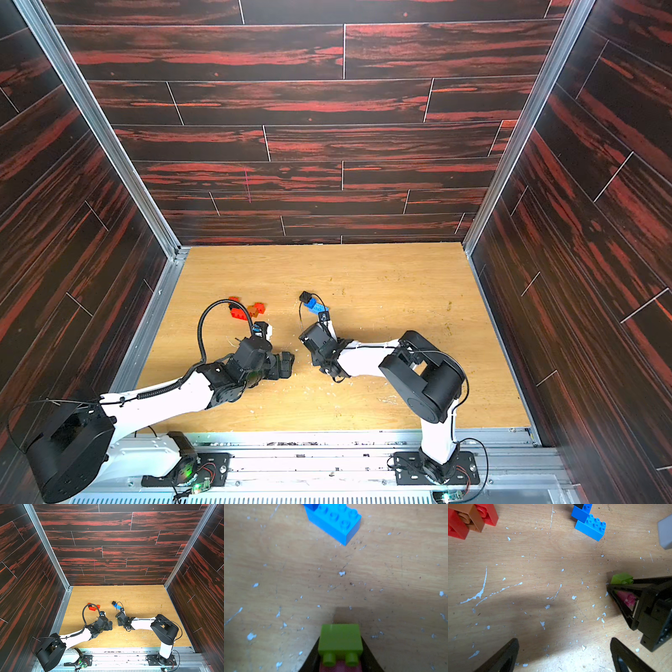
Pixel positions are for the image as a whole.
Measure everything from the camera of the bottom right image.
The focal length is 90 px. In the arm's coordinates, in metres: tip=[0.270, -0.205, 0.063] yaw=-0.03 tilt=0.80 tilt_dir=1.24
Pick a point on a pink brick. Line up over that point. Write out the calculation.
Pink brick: pixel (626, 598)
Where the gripper would land: (551, 634)
Gap right in the picture ~ 0.119 m
Gap up in the picture ~ 0.051 m
Picture right, in the arm's axes = (cos(yaw), sin(yaw)) = (cos(-0.03), sin(-0.03)) = (1.000, -0.030)
Picture up, in the arm's axes = (-sin(yaw), cos(yaw)) = (0.030, 1.000)
Move = gap right * picture right + gap up * picture up = 0.119 * (1.000, -0.030) + 0.051 * (0.030, 1.000) = (0.121, 0.047) m
Target = tip + move = (0.270, -0.205) + (0.121, 0.047) = (0.391, -0.158) m
Distance to move = sqrt(0.121**2 + 0.047**2) = 0.130 m
Lined up to begin with (within 0.02 m)? 0.130 >= 0.02, so no
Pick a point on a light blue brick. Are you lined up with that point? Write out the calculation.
Light blue brick: pixel (591, 528)
Where the gripper would land: (551, 634)
Gap right in the picture ~ 0.075 m
Gap up in the picture ~ 0.191 m
Picture right, in the arm's axes = (cos(yaw), sin(yaw)) = (cos(-0.03), sin(-0.03)) = (1.000, -0.030)
Picture up, in the arm's axes = (-sin(yaw), cos(yaw)) = (0.030, 1.000)
Move = gap right * picture right + gap up * picture up = 0.075 * (1.000, -0.030) + 0.191 * (0.030, 1.000) = (0.081, 0.189) m
Target = tip + move = (0.270, -0.205) + (0.081, 0.189) = (0.351, -0.016) m
Distance to move = sqrt(0.081**2 + 0.189**2) = 0.206 m
Lined up (within 0.02 m)? 0.206 >= 0.02, so no
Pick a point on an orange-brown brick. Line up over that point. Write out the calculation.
Orange-brown brick: pixel (472, 517)
Where the gripper would land: (551, 634)
Gap right in the picture ~ -0.124 m
Gap up in the picture ~ 0.152 m
Picture right, in the arm's axes = (cos(yaw), sin(yaw)) = (cos(-0.03), sin(-0.03)) = (1.000, -0.030)
Picture up, in the arm's axes = (-sin(yaw), cos(yaw)) = (0.030, 1.000)
Move = gap right * picture right + gap up * picture up = -0.124 * (1.000, -0.030) + 0.152 * (0.030, 1.000) = (-0.119, 0.156) m
Target = tip + move = (0.270, -0.205) + (-0.119, 0.156) = (0.151, -0.049) m
Distance to move = sqrt((-0.119)**2 + 0.156**2) = 0.196 m
Lined up to begin with (within 0.02 m)? 0.196 >= 0.02, so no
